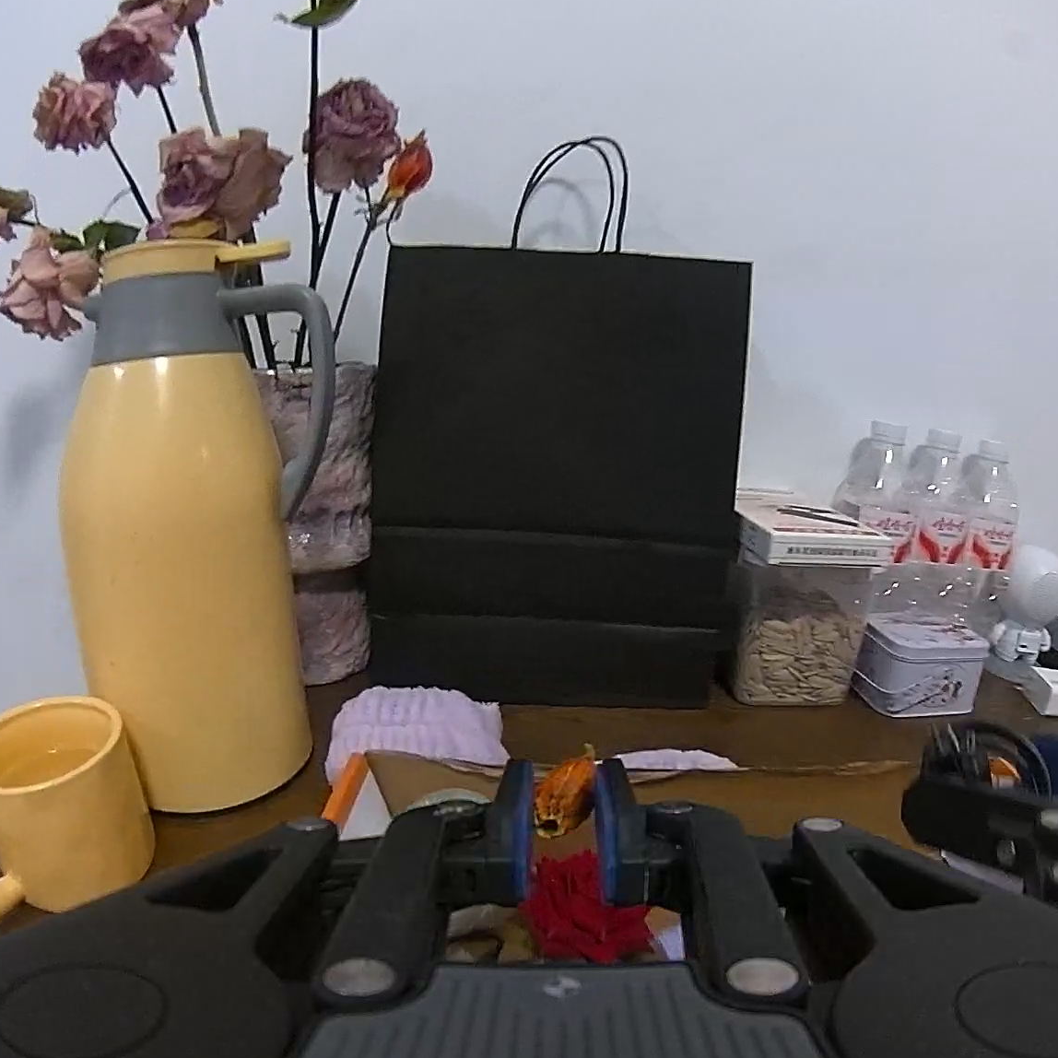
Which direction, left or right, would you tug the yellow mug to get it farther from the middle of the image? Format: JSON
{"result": "left"}

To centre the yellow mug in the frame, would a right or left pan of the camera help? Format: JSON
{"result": "left"}

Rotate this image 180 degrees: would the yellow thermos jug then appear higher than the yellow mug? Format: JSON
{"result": "no"}

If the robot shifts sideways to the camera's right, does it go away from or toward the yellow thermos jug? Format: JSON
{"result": "away from"}

